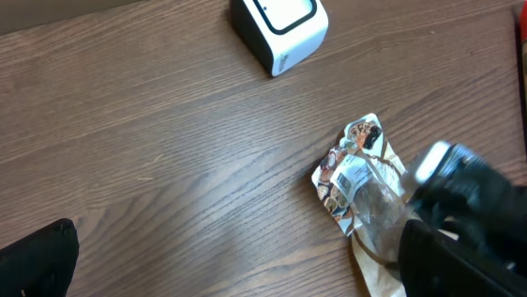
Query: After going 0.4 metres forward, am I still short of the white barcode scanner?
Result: Nope
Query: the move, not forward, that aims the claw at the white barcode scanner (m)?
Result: 0.05 metres to the right, 0.03 metres up
